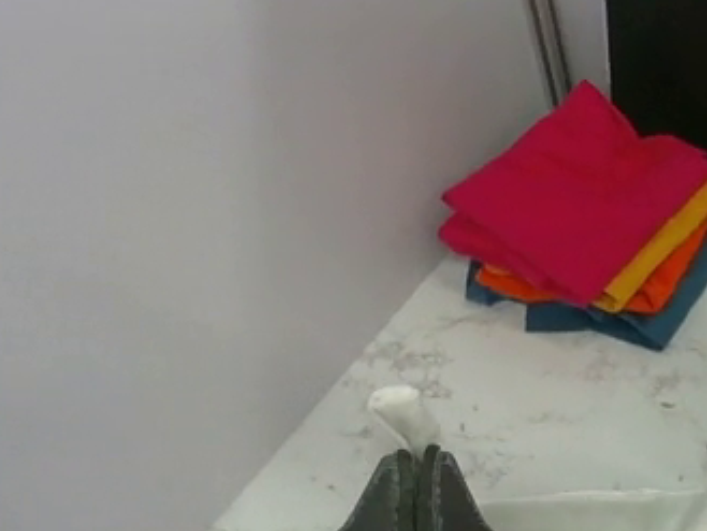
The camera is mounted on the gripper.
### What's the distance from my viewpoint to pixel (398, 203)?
95.2 centimetres

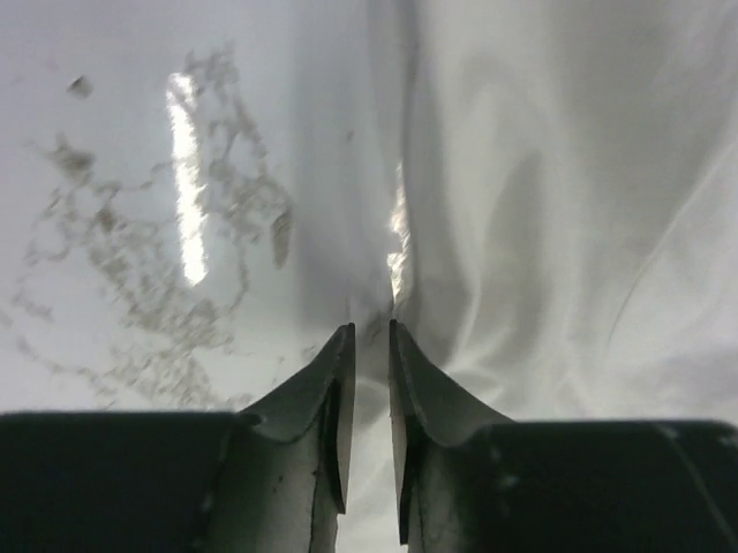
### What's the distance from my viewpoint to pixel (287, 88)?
11.4 centimetres

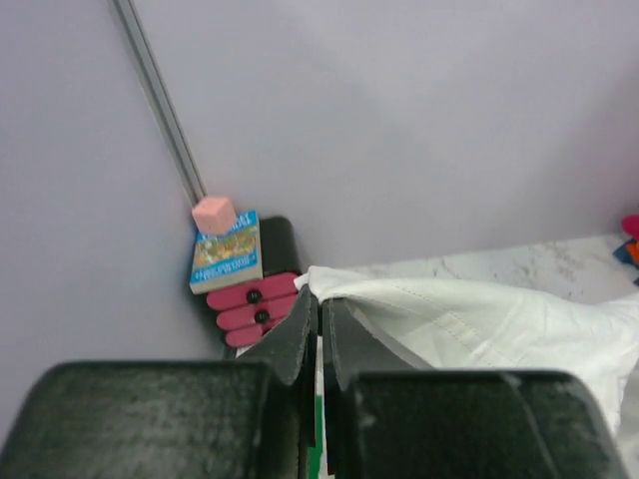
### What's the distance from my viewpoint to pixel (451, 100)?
73.5 centimetres

